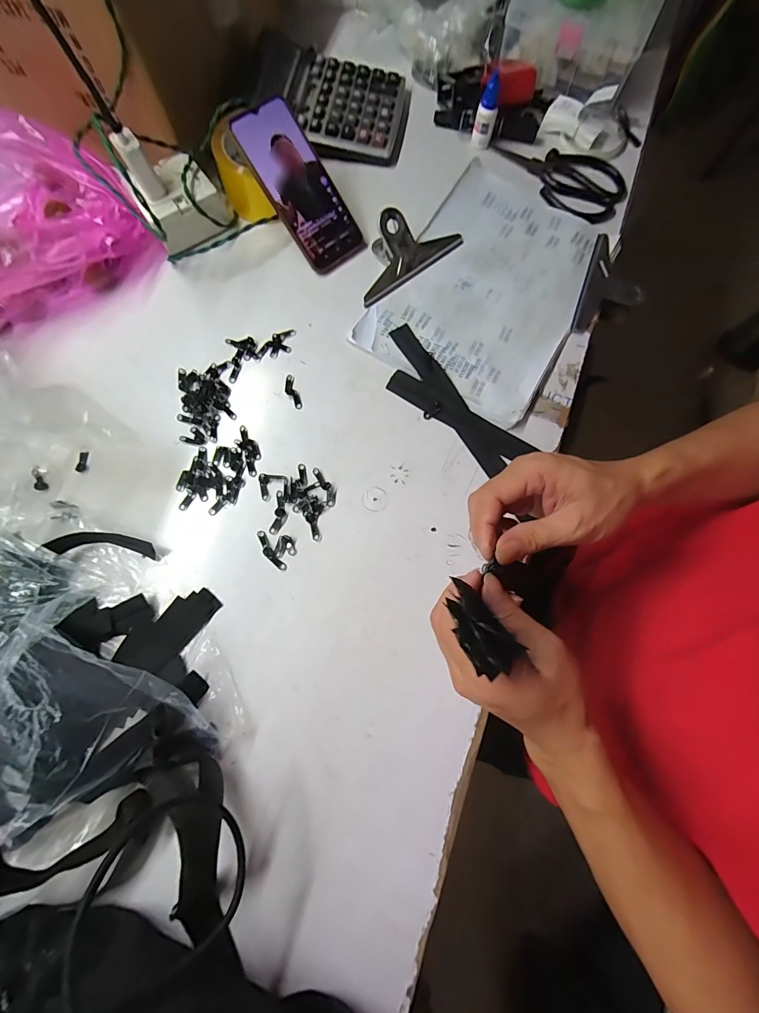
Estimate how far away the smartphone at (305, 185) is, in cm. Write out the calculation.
Opposite edges: (250, 109), (342, 265)
True span across the line of sight ≈ 20.5 cm
Apparent span = √((342 − 250)² + (265 − 109)²) = 181 px
Focal length ≈ 390 px
Depth = focal length × true span ÷ apparent span = 390 × 20.5 ÷ 181 = 44.2 cm
